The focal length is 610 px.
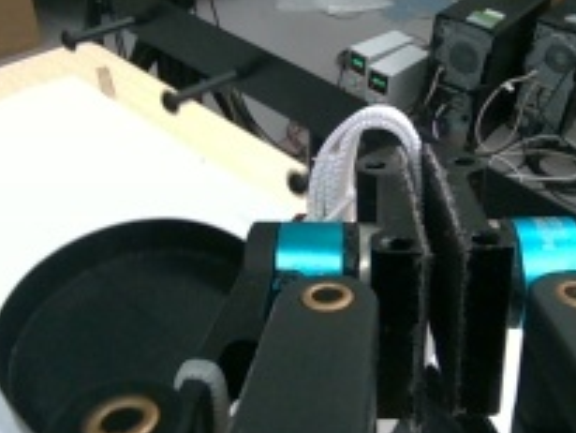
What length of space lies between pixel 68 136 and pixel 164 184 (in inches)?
4.24

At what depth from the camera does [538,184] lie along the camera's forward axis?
1.552 meters

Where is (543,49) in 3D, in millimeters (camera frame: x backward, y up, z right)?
(-1552, 448, 686)

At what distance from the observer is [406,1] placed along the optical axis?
252.1 cm

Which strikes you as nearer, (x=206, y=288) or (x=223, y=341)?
(x=223, y=341)

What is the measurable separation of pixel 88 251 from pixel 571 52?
1485 mm

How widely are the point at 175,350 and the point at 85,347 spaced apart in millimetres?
51

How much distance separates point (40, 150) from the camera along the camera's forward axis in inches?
20.36

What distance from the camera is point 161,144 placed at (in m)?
0.526

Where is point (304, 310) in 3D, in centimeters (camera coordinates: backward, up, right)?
(-6.6, -1.0, 0.2)

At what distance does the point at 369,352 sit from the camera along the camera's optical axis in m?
0.059

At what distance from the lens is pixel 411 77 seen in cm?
172.8

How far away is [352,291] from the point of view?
2.69 inches

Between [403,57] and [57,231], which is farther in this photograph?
[403,57]

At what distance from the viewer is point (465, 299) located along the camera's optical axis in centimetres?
7.8

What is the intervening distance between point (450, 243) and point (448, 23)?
1.527 metres

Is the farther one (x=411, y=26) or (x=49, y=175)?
(x=411, y=26)

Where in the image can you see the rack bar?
(220, 80)
